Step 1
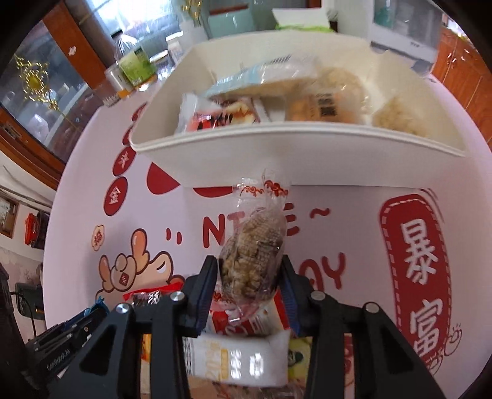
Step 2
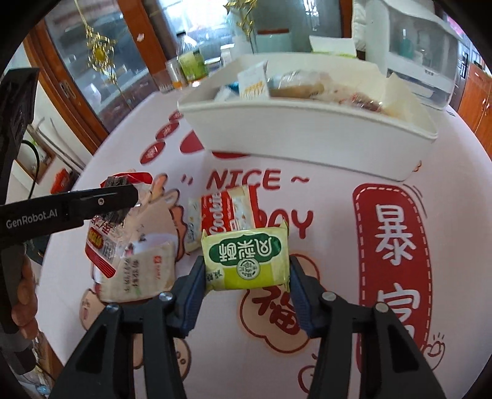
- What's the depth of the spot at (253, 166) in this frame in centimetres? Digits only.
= 23.7
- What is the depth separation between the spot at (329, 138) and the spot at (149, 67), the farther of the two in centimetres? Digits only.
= 30.3
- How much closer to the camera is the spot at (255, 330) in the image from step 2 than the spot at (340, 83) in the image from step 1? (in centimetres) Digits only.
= 5.1
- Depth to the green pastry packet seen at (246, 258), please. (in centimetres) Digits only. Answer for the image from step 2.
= 10.8
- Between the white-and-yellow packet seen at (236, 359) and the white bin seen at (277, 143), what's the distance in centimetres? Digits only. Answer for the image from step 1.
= 15.4
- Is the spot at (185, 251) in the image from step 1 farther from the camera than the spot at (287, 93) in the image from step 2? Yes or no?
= no
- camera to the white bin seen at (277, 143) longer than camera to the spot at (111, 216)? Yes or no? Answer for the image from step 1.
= no
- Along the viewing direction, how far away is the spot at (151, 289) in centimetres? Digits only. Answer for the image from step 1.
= 16.7
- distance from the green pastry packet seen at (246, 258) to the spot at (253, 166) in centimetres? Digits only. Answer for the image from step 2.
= 15.5
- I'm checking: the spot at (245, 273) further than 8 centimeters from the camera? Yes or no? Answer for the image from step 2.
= yes
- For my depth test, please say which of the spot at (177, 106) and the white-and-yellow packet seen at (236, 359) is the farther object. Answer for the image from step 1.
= spot at (177, 106)
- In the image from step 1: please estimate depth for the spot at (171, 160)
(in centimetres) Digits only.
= 14.4
